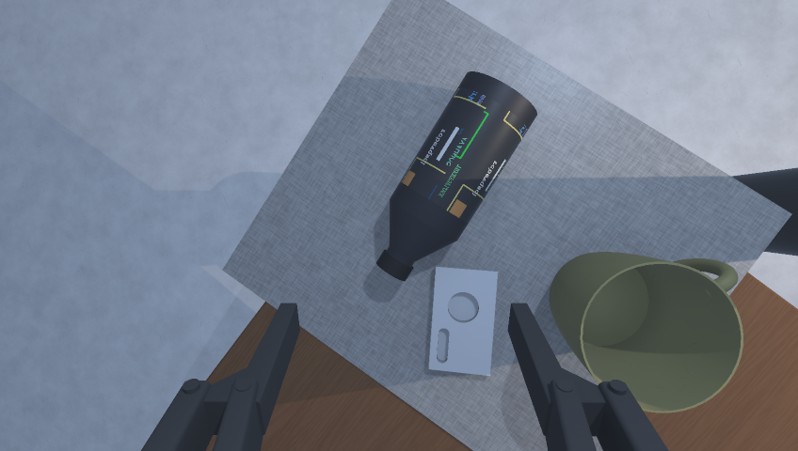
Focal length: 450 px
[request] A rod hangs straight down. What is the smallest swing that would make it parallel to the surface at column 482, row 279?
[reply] 90 deg.
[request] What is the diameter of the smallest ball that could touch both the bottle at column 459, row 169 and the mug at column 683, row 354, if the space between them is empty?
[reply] 8.8 cm.
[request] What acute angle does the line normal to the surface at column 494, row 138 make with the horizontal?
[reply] 64 deg.
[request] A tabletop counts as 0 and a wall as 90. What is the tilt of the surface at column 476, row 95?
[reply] 25 deg.
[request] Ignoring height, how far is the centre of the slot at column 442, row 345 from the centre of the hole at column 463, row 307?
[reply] 4.0 cm.
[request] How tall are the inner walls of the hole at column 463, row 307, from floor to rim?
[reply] 0.8 cm.
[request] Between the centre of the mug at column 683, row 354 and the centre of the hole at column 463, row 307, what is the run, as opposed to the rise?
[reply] 11.9 cm.
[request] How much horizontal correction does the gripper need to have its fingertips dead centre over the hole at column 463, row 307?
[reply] 5.2 cm.
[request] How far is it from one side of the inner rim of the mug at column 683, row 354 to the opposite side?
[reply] 9.2 cm.
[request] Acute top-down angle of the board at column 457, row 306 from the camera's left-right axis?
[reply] 86 deg.
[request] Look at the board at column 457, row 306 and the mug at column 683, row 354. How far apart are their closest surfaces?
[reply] 4.6 cm.
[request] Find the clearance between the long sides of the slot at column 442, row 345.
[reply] 1.0 cm.
